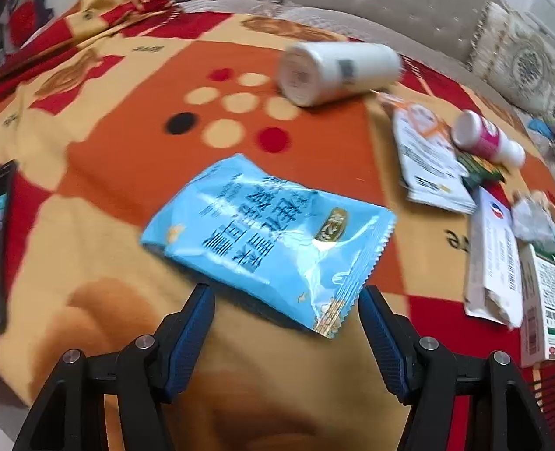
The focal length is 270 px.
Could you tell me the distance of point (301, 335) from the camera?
127 millimetres

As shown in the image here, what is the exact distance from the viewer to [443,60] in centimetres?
90.7

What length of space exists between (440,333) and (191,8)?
131.3cm

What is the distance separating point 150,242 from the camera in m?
0.134

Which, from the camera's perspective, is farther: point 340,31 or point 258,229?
point 340,31

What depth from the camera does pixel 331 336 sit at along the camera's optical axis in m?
0.112

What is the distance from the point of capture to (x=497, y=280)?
13.9cm

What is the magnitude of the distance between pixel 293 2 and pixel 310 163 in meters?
1.584

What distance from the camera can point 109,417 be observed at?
85mm

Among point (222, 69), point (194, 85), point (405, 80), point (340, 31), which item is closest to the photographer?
point (194, 85)

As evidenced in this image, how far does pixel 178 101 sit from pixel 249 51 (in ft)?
0.525

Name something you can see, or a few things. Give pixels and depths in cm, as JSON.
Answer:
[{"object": "light blue snack bag", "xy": [273, 231], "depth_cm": 12.8}]

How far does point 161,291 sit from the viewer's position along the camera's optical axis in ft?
0.420

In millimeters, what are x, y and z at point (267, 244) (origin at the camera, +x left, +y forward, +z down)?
(5, 125, 9)

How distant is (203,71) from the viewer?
0.269 metres

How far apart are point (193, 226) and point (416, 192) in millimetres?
149

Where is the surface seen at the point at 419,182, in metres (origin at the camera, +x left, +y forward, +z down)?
(-0.106, 0.179, -0.032)

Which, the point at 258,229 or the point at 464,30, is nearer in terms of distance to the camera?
the point at 258,229
